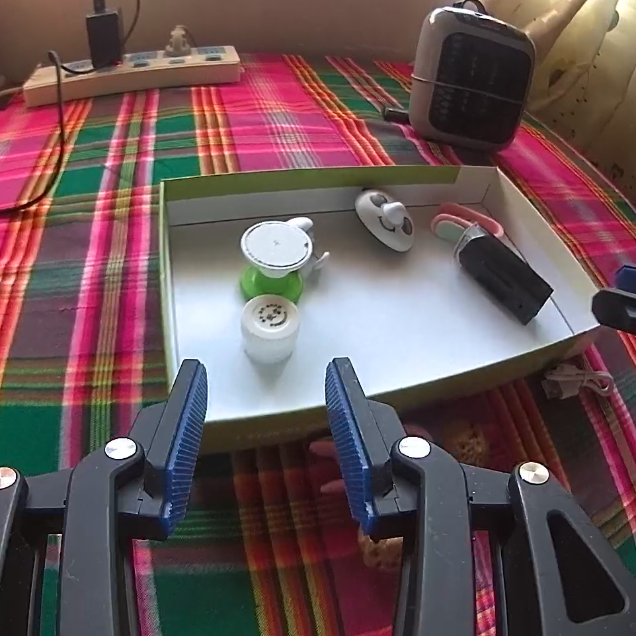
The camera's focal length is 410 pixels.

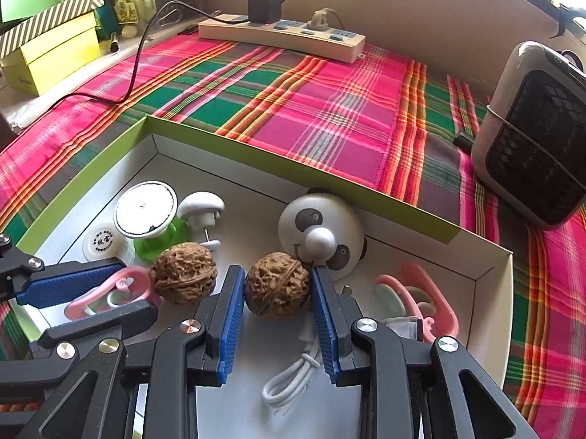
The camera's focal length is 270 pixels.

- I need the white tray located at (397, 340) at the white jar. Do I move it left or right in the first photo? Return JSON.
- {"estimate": "left"}
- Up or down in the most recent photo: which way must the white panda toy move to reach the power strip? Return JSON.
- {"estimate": "up"}
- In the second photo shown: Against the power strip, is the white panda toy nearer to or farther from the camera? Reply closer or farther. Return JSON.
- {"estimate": "closer"}
